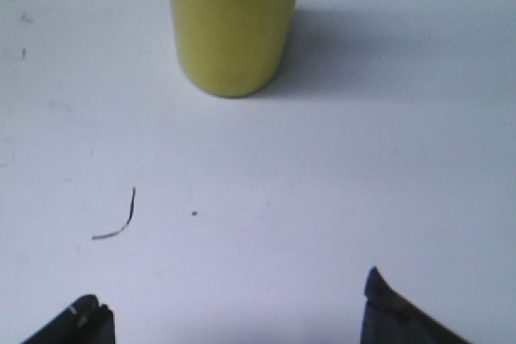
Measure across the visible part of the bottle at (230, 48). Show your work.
Actual span ≈ 5.9 cm
Edges: (176, 48), (284, 48)
Span in the image = 284 − 176 = 108 px
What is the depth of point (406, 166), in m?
0.259
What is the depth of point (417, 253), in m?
0.244
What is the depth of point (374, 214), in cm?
25.0
